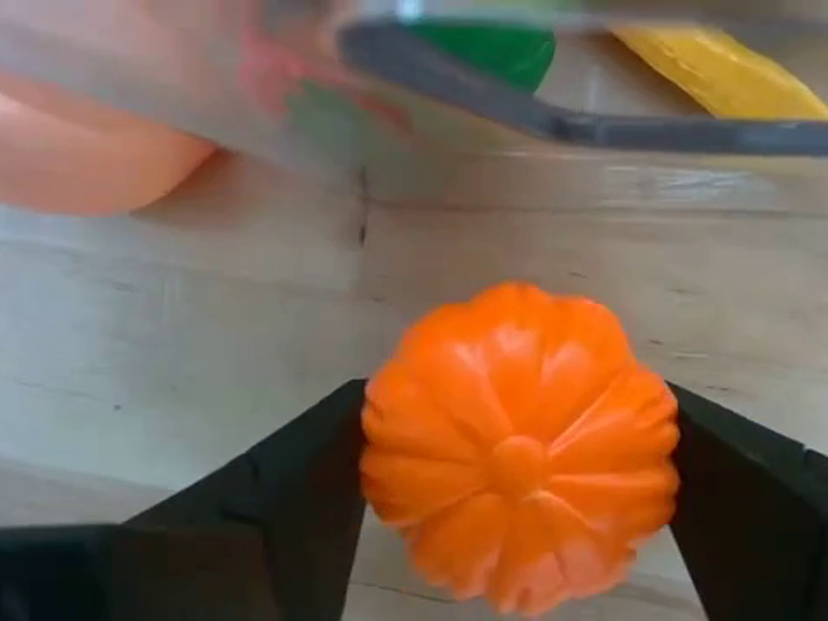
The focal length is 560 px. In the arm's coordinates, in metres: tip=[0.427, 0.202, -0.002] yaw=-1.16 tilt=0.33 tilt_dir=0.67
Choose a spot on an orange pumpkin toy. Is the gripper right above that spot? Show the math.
Orange pumpkin toy: pixel (523, 428)
Spot straight below the gripper: (523, 406)
Offset right in the picture ≈ 0.000 m
Offset up in the picture ≈ 0.002 m
Picture right, in the arm's axes = (cos(yaw), sin(yaw)) = (cos(-1.16), sin(-1.16)) = (0.399, -0.917)
Picture up, in the arm's axes = (-sin(yaw), cos(yaw)) = (0.917, 0.399)
Move = offset right × picture right + offset up × picture up = 0.000 × (0.399, -0.917) + 0.002 × (0.917, 0.399) = (0.002, 0.001) m
Target = tip + move = (0.427, 0.202) + (0.002, 0.001) = (0.429, 0.203) m
Length of the move = √(0.002² + 0.001²) = 0.002 m
Lined up (within 0.02 m)? 0.002 < 0.02, so yes
